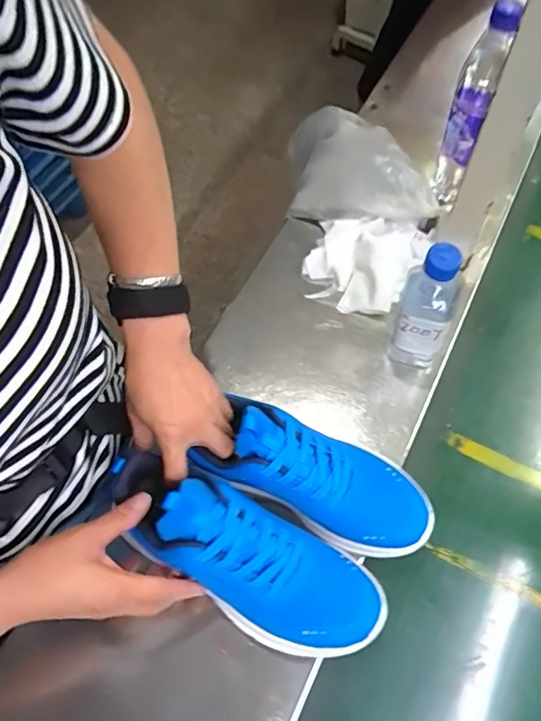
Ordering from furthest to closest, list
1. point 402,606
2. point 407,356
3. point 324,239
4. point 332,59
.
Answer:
point 332,59 → point 324,239 → point 407,356 → point 402,606

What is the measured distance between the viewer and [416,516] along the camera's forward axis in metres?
0.441

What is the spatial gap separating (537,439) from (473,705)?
0.938 ft

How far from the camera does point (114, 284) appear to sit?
1.296ft

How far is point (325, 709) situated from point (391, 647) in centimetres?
8.2

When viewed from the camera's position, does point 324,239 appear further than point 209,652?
Yes

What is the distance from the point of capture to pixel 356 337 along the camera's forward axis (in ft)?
1.921

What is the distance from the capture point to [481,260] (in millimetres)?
634

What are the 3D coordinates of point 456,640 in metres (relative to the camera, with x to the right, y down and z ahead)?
(0.180, 0.273, 0.444)

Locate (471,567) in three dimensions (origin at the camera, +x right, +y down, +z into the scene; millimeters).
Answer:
(207, 214, 477)

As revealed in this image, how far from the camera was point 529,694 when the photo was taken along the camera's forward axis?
42.1 centimetres

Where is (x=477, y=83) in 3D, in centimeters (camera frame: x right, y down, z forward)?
(23.9, -31.7, 57.2)

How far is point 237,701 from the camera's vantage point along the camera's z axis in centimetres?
42.3

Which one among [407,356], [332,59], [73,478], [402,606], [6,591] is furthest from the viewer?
[332,59]

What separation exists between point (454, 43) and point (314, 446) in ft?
2.693

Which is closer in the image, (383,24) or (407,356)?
(407,356)

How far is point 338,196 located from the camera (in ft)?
2.148

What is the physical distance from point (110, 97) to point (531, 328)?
1.682ft

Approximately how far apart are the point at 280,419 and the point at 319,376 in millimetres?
152

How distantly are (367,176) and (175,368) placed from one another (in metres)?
0.362

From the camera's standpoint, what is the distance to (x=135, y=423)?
1.458ft

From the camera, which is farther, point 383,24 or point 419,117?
point 383,24

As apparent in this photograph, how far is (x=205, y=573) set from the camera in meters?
0.397
